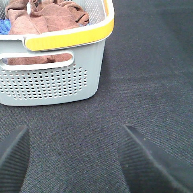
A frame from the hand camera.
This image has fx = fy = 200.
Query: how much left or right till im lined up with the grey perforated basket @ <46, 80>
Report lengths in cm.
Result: From here, 4.6 centimeters to the left.
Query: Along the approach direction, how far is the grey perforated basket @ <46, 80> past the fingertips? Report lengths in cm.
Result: 24.8 centimeters in the pointing direction.
